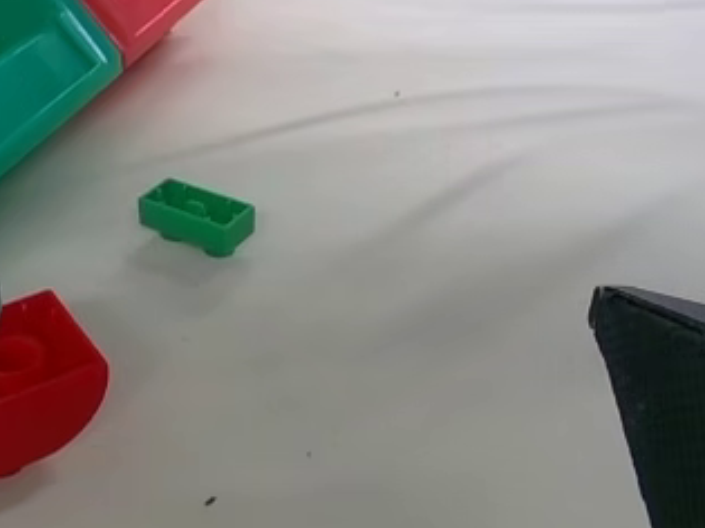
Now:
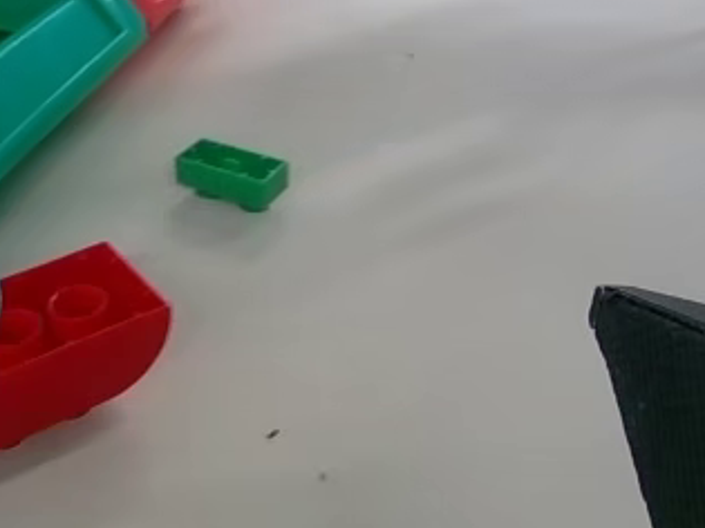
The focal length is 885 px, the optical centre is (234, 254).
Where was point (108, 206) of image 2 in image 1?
[65, 249]
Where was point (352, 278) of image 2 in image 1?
[311, 331]
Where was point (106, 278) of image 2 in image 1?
[44, 330]
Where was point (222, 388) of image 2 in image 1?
[163, 447]
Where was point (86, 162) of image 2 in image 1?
[52, 198]
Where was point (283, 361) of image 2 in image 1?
[229, 420]
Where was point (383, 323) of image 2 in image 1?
[338, 381]
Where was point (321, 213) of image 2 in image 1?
[286, 260]
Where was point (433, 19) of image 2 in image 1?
[423, 55]
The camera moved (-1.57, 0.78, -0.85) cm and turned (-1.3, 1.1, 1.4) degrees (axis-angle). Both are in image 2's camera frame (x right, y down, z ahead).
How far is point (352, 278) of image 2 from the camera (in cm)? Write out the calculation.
In image 1: (311, 331)
Lens distortion: small
Without the rotation = (311, 331) rotated by (1.3, -1.1, -1.4) degrees = (295, 309)
Disparity in x = 295 - 352 = -57 px
Pixels from centre = 295 - 234 = 61 px
Depth = (focal length * move right - pixels from centre * move ahead) / disparity = (885 * (-1.57) - 61 * (-0.85)) / (-57) = (-1389.45 - (-51.85)) / (-57) = -1337.6 / (-57) = 23.5 cm
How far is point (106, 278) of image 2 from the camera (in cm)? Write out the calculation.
In image 1: (44, 330)
Lens distortion: small
Without the rotation = (44, 330) rotated by (1.3, -1.1, -1.4) degrees = (28, 315)
Disparity in x = 28 - 106 = -78 px
Pixels from centre = 28 - 234 = -206 px
Depth = (focal length * move right - pixels from centre * move ahead) / disparity = (885 * (-1.57) - (-206) * (-0.85)) / (-78) = (-1389.45 - 175.1) / (-78) = -1564.55 / (-78) = 20.1 cm
